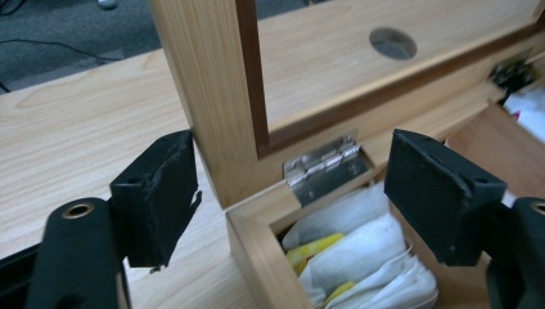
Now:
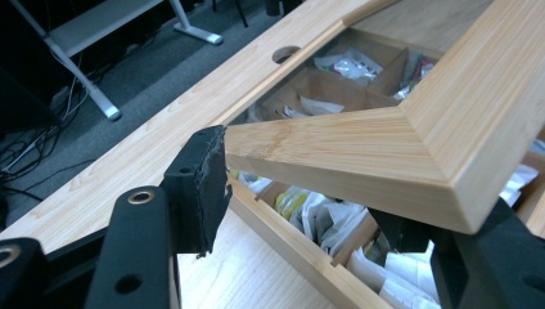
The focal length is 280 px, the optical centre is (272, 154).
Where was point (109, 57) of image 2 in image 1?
out of view
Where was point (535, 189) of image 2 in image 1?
out of view
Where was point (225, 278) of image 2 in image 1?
out of view
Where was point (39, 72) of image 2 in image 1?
out of view
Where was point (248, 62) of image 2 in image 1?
[332, 27]
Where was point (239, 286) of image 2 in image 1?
out of view
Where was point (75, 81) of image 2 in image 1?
out of view
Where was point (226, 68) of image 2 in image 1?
[297, 22]
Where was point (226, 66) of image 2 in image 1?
[298, 18]
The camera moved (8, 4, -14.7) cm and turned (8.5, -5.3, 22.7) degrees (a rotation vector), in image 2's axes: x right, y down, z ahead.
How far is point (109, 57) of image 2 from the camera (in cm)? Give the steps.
In image 1: out of view, so can't triangulate
Estimated depth ≈ 188.0 cm
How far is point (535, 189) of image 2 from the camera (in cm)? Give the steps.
In image 1: out of view, so can't triangulate
Estimated depth ≈ 17.7 cm
